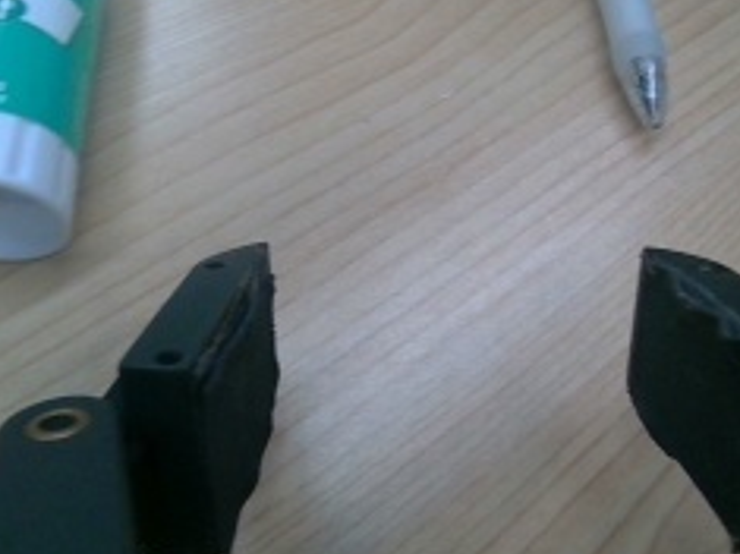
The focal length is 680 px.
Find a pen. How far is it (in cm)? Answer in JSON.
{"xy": [625, 4], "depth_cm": 15.7}
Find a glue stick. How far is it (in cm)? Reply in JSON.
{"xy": [17, 64], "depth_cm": 12.0}
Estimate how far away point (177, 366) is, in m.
0.07
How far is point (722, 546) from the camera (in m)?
0.11
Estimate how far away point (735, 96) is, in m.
0.16
